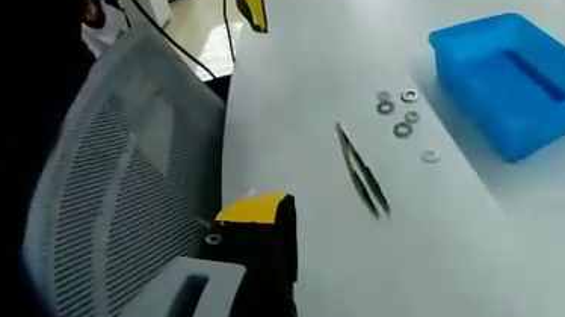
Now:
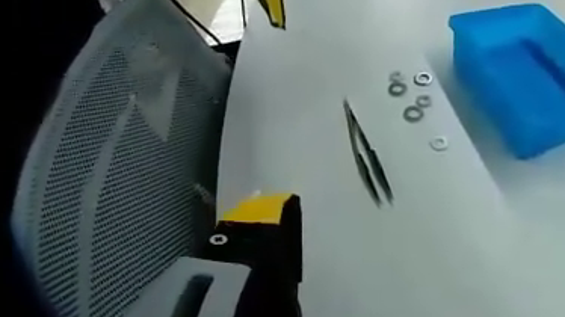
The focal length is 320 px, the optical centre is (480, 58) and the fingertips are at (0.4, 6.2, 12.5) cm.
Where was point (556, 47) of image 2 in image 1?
[535, 53]
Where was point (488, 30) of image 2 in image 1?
[468, 43]
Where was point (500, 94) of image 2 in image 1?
[484, 102]
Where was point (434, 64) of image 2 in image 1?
[419, 80]
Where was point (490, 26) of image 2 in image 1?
[469, 39]
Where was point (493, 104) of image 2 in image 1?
[478, 113]
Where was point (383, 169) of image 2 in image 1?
[378, 184]
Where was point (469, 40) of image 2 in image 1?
[449, 54]
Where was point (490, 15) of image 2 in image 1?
[468, 28]
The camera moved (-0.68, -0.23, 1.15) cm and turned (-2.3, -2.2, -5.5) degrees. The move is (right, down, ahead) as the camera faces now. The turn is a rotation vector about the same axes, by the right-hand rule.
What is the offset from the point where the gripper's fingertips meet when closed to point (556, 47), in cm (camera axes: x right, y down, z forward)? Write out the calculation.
Match in image 1: (535, 53)
Lens distortion: small
Corrected for the turn = (535, 53) rotated by (2.3, 2.2, 5.5) degrees = (549, 46)
Disparity in x = 549 − 556 = -7 px, too small to triangulate
Depth ≈ 36.0 cm
Right of the camera ≈ 8.8 cm
Down from the camera ≈ -1.2 cm
From the fingertips = (right, down, depth) − fingertips = (8.8, -1.2, 36.0) − (0.4, 6.2, 12.5) = (8.4, -7.4, 23.5) cm
Would closing now pinch that exact spot? no
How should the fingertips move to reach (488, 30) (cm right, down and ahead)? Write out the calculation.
Match in image 1: (468, 43)
Lens distortion: small
Corrected for the turn = (468, 43) rotated by (2.3, 2.2, 5.5) degrees = (482, 30)
Disparity in x = 482 − 488 = -6 px, too small to triangulate
Depth ≈ 36.8 cm
Right of the camera = (x − centre x) × depth ÷ focal length = (488 − 480) × 36.8 ÷ 320 = 0.9 cm
Down from the camera = (y − centre y) × depth ÷ focal length = (30 − 58) × 36.8 ÷ 320 = -3.2 cm
From the fingertips = (right, down, depth) − fingertips = (0.9, -3.2, 36.8) − (0.4, 6.2, 12.5) = (0.5, -9.4, 24.3) cm
Would closing now pinch that exact spot? no
